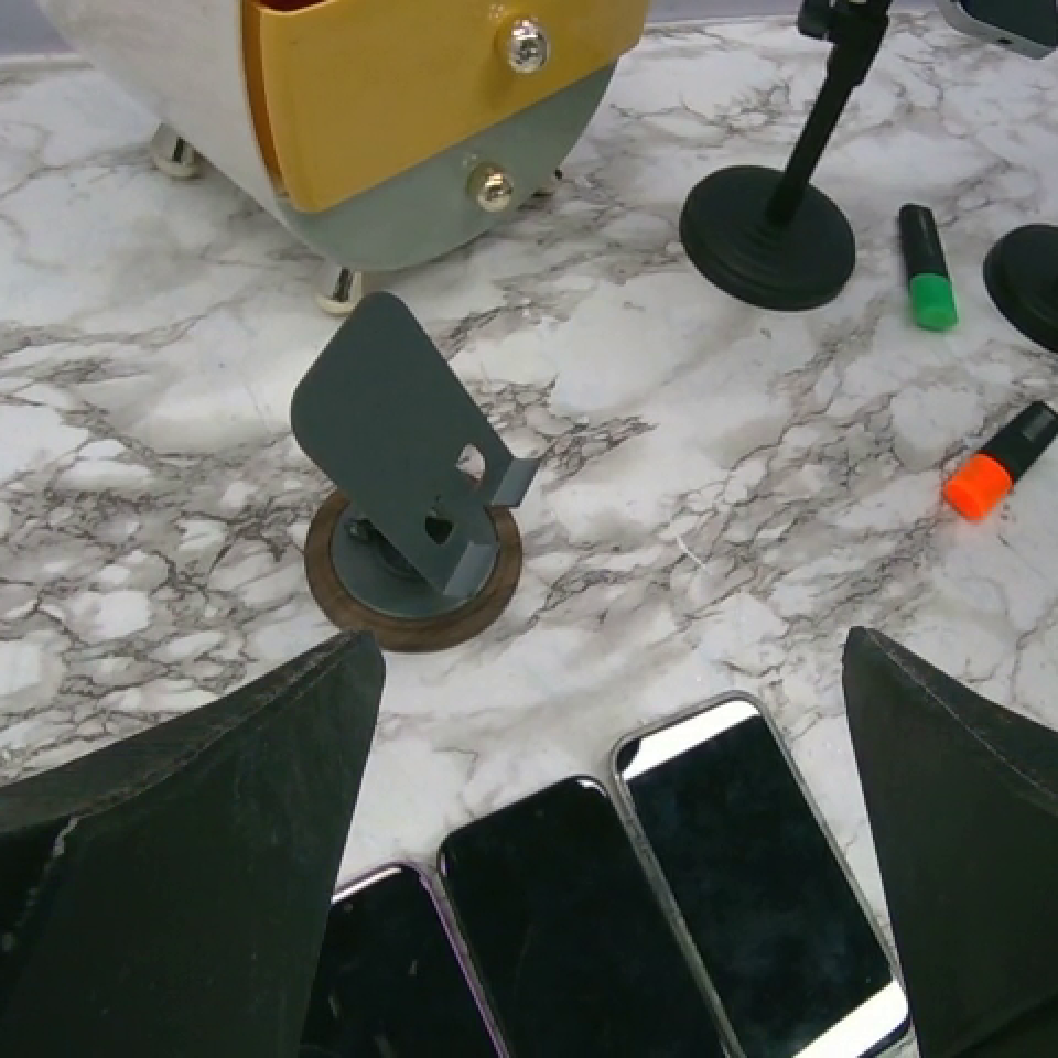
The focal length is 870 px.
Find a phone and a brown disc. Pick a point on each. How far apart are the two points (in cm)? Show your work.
Phone: at (787, 948), depth ~ 33.3 cm
Brown disc: at (395, 633), depth ~ 36.4 cm
Offset across the image ~ 20.0 cm
Depth offset = 36.4 - 33.3 = 3.1 cm
Straight-line distance = sqrt(offset across the image**2 + depth offset**2) = sqrt(20.0**2 + 3.1**2) = 20.2 cm
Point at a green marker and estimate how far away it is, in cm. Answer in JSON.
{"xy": [931, 285], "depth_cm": 53.7}
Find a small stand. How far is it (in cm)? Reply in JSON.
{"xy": [415, 541], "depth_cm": 31.1}
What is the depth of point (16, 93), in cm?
46.8
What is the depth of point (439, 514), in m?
0.327
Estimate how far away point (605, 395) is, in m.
0.456
